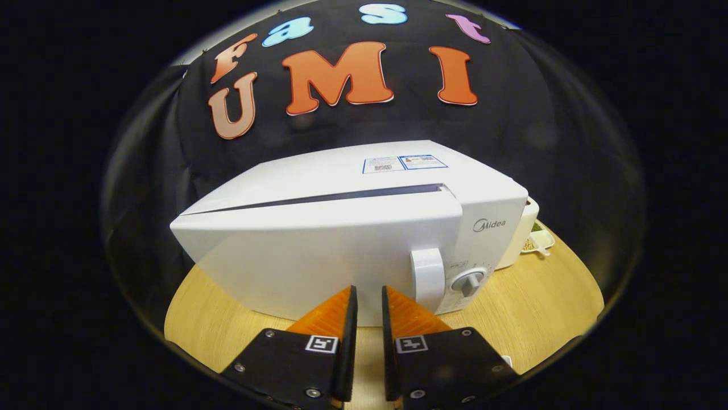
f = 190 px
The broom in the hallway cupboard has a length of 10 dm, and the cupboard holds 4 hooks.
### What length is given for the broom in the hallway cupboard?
The broom's length is given as 10 dm.

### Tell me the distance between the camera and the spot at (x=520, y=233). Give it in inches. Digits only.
9.7

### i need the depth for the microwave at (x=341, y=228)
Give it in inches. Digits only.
4.5

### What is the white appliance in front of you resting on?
A light wooden table.

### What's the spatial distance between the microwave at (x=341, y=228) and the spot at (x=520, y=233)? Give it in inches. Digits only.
12.3

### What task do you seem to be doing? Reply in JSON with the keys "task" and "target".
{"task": "approaching the appliance, perhaps to open its door", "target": "door handle"}

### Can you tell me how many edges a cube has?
A cube has twelve edges.

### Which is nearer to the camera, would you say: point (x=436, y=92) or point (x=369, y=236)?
point (x=369, y=236)

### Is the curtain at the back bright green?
No, it's black.

